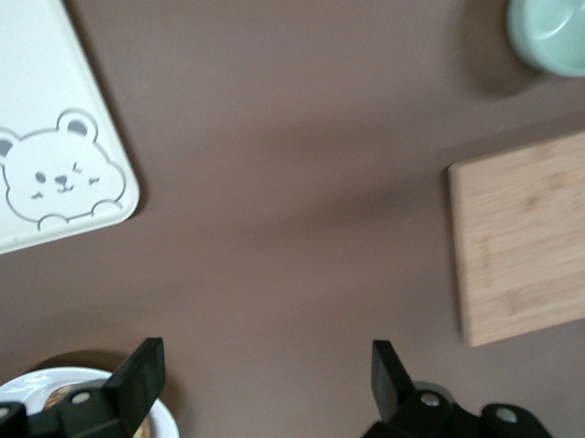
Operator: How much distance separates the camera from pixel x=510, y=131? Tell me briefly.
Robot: The camera sees pixel x=510, y=131 at a depth of 0.372 m.
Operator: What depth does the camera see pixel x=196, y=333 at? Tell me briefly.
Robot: The photo places pixel x=196, y=333 at a depth of 0.415 m.
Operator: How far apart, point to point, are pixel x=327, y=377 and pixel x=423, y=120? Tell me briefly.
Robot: Going straight from pixel x=327, y=377 to pixel x=423, y=120 covers 0.330 m.
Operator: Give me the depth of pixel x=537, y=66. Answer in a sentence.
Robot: Seen from the camera, pixel x=537, y=66 lies at a depth of 0.312 m.
